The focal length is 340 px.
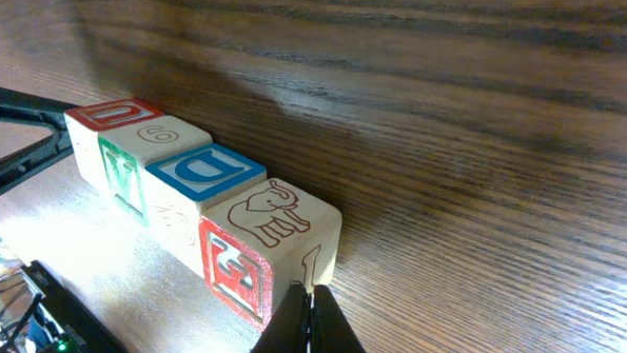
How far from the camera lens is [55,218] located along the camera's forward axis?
337mm

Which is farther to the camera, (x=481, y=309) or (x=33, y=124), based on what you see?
(x=33, y=124)

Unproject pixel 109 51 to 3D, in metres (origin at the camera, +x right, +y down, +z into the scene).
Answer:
(-0.095, -0.058, 0.155)

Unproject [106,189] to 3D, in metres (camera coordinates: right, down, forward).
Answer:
(-0.081, 0.005, 0.132)

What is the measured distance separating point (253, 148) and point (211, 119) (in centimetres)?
2.3

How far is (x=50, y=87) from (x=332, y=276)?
222 mm

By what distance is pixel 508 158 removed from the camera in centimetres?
7.4

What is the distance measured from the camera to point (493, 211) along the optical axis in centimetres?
7.9

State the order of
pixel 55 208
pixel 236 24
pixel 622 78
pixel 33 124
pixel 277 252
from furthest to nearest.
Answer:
pixel 55 208 → pixel 33 124 → pixel 236 24 → pixel 277 252 → pixel 622 78

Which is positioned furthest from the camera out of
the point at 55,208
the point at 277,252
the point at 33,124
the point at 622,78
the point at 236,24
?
the point at 55,208

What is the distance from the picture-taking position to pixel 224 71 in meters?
0.115

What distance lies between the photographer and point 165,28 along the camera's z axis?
0.125 meters

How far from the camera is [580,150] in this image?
0.215 feet

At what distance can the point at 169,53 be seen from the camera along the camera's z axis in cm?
12.9

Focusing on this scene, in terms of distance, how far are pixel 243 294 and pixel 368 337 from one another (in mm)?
52

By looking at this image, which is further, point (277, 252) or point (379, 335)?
point (379, 335)

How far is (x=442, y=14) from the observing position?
0.071 metres

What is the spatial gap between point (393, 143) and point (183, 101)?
8.8cm

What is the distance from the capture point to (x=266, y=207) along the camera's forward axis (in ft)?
0.328

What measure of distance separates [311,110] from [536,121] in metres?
0.055

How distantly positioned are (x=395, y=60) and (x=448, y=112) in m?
0.017

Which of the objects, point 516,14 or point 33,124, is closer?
point 516,14

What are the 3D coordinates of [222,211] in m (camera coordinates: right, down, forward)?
(-0.026, 0.010, 0.096)
